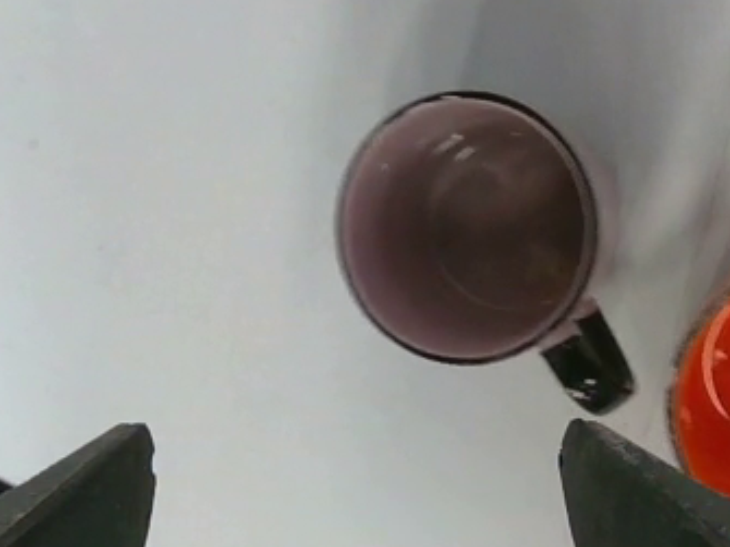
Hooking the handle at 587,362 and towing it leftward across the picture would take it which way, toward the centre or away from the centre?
toward the centre
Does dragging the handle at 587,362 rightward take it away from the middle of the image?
yes
